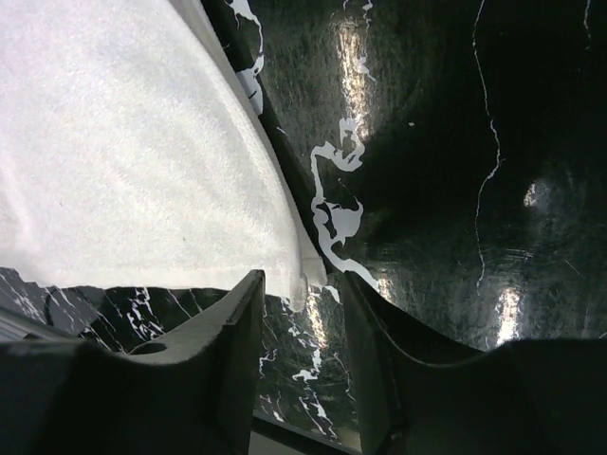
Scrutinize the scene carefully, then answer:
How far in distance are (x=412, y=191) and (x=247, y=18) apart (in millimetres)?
81

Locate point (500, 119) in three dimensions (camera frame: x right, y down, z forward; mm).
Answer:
(55, -32, 105)

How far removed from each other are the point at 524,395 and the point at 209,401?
0.180ft

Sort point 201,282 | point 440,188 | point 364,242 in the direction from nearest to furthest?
point 440,188 < point 364,242 < point 201,282

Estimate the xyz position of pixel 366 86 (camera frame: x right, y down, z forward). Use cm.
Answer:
(1.9, -4.6, 11.7)

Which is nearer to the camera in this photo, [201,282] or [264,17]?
[264,17]

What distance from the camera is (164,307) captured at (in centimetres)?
27.8

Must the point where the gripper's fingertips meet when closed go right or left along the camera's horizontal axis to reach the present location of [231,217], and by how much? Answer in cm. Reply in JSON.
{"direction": "left", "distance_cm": 3.3}

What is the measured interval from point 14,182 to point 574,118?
321mm

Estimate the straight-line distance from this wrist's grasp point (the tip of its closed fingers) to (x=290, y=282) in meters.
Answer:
0.03

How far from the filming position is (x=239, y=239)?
0.18 m

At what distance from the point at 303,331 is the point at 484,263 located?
111 millimetres

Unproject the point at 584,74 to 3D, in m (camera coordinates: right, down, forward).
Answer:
(0.069, -0.039, 0.091)

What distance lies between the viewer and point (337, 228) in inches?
6.13

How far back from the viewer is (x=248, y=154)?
146 millimetres

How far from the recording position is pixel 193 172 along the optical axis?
0.547 ft

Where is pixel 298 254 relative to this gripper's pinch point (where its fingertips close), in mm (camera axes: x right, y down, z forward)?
(-2, -9, 16)

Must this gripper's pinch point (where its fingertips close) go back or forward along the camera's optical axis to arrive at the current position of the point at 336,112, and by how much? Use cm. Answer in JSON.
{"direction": "back", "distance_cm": 2.3}

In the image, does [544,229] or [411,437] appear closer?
[411,437]

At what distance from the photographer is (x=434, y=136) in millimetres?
116

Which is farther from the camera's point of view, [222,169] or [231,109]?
[222,169]

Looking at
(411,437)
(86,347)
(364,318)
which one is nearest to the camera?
(86,347)

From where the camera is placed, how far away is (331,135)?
0.13 metres

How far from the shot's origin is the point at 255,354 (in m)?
0.13

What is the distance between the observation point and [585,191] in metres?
0.10

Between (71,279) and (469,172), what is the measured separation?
320 millimetres

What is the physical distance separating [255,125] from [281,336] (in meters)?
0.14
